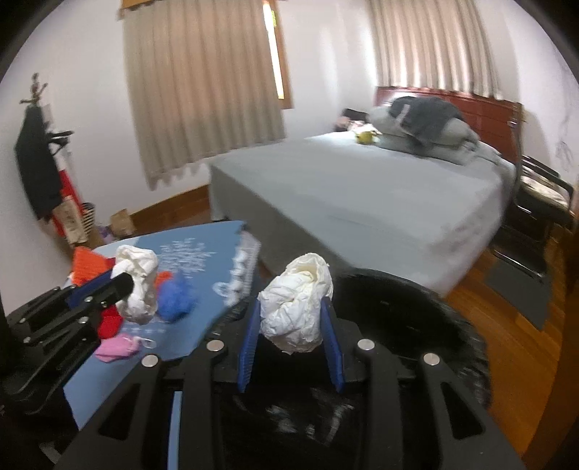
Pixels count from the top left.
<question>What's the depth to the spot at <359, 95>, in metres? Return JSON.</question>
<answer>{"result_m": 2.41}</answer>
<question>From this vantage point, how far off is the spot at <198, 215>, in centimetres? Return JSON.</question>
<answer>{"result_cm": 202}</answer>
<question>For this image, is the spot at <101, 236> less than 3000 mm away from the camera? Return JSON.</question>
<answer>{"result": true}</answer>
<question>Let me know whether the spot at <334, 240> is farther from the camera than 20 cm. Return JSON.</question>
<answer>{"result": true}</answer>
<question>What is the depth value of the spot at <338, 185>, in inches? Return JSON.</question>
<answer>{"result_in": 31}</answer>
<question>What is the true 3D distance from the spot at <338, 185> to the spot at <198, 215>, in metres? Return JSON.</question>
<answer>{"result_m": 1.64}</answer>
